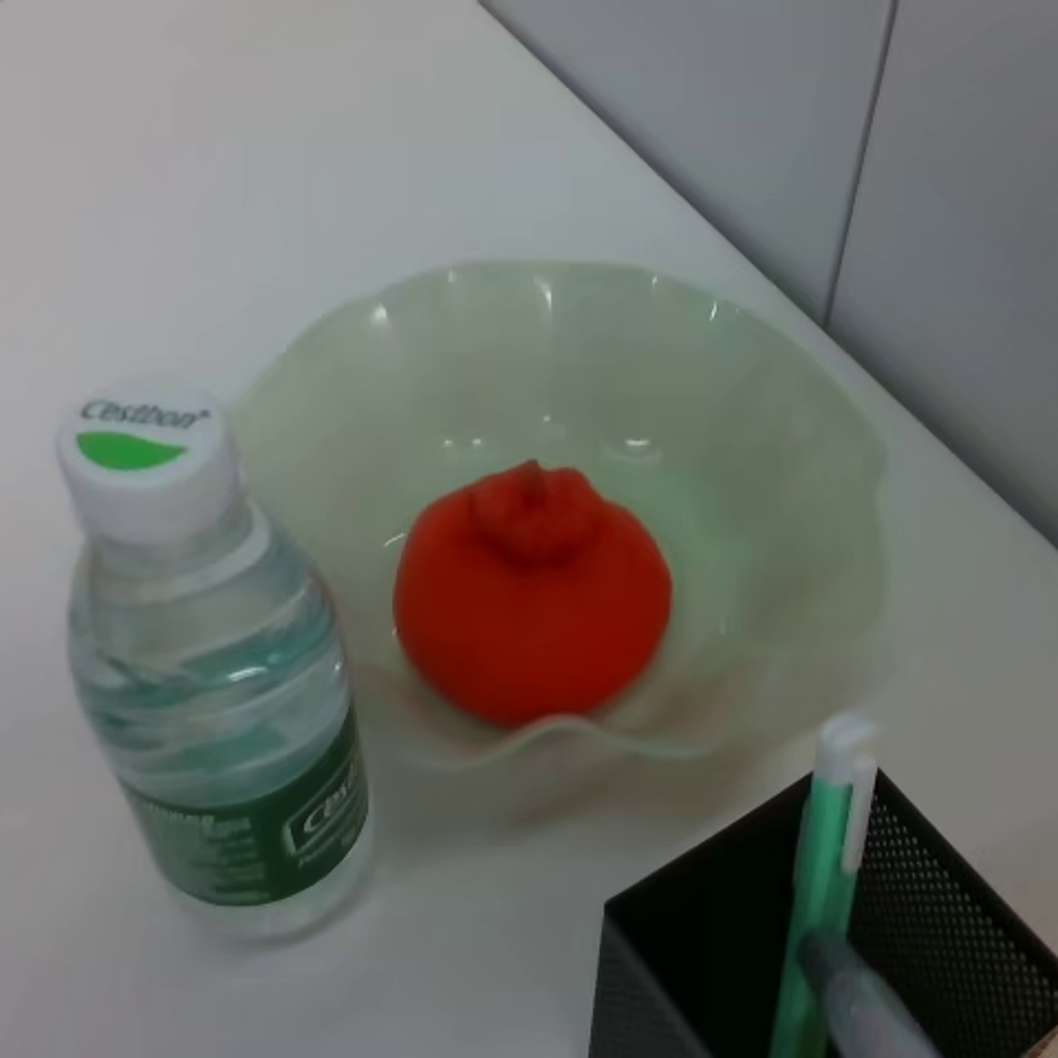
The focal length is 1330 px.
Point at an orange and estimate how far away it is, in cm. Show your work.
Position in the image: (530, 591)
Opposite edges: (408, 659), (650, 538)
Apparent span = sqrt((650 - 408)^2 + (659 - 538)^2) = 271 px
Physical span: about 8.3 cm
Depth = focal length * physical span / apparent span = 1330 * 8.3 / 271 = 40.7 cm
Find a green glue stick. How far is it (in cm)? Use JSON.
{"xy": [823, 880], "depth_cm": 30.2}
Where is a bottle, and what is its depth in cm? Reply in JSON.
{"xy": [210, 664], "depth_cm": 28.8}
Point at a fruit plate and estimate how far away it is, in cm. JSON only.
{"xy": [785, 441], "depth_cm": 47.5}
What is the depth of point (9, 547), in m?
0.463
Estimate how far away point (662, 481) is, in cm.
49.9
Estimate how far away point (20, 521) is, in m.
0.471
